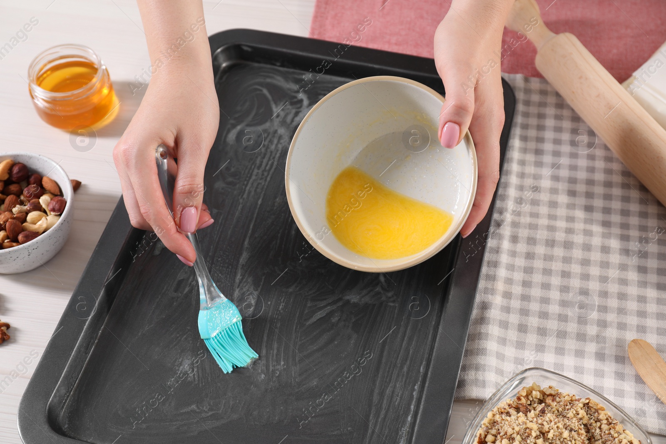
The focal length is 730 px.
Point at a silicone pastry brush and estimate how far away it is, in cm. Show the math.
Location: (211, 298)
Edge pixels: (157, 146), (237, 366)
Span in pixels = √((237 − 157)² + (366 − 146)²) = 234 px
Actual span ≈ 16.1 cm
Distance = focal length × actual span ÷ span in pixels = 730 × 16.1 ÷ 234 = 50.2 cm
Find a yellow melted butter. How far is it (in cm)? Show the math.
Location: (381, 218)
Edge pixels: (326, 198), (439, 237)
Span in pixels = √((439 − 326)² + (237 − 198)²) = 120 px
Actual span ≈ 8.6 cm
Distance = focal length × actual span ÷ span in pixels = 730 × 8.6 ÷ 120 = 52.3 cm
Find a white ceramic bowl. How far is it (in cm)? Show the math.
Location: (381, 153)
Edge pixels: (285, 172), (473, 147)
Span in pixels = √((473 − 285)² + (172 − 147)²) = 190 px
Actual span ≈ 13.8 cm
Distance = focal length × actual span ÷ span in pixels = 730 × 13.8 ÷ 190 = 53.0 cm
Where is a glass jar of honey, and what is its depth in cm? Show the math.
Location: (72, 88)
Edge pixels: (36, 56), (110, 120)
Span in pixels = √((110 − 36)² + (120 − 56)²) = 98 px
Actual span ≈ 8.2 cm
Distance = focal length × actual span ÷ span in pixels = 730 × 8.2 ÷ 98 = 61.1 cm
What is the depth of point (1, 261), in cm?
52.8
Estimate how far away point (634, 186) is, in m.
0.58
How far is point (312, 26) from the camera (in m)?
0.68
